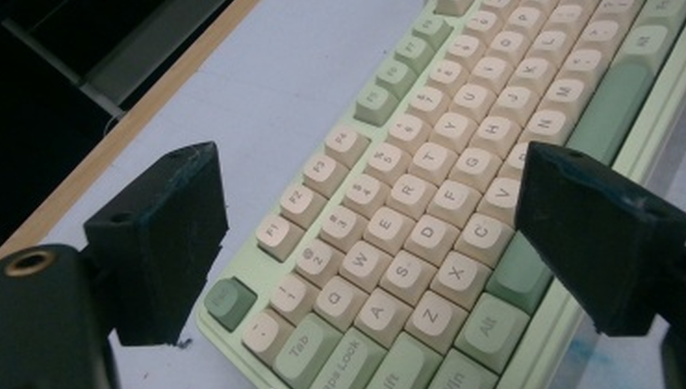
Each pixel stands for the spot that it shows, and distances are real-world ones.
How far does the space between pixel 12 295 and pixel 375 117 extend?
170 mm

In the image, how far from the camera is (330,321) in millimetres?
164

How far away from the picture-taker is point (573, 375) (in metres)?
0.14

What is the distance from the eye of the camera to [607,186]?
0.250 feet

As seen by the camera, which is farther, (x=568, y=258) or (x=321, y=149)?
(x=321, y=149)

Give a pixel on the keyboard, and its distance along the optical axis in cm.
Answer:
(440, 156), 18.1 cm

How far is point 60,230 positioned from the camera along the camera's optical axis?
343 mm

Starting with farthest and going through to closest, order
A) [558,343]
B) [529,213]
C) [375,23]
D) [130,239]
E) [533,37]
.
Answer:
[375,23] → [533,37] → [558,343] → [529,213] → [130,239]

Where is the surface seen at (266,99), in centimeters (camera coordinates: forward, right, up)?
(32.2, -6.1, 7.6)

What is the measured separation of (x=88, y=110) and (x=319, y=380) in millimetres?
1642

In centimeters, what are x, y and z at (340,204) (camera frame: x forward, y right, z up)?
(19.1, -0.1, -0.5)

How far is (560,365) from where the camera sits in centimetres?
14.6

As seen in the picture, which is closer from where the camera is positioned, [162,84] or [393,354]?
[393,354]

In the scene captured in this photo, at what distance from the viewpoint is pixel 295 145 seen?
0.907 feet

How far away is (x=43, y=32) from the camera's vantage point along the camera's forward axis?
4.271ft

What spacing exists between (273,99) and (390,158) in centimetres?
16.1

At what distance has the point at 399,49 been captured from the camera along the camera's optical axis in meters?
0.22

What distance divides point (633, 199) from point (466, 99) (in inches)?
5.07
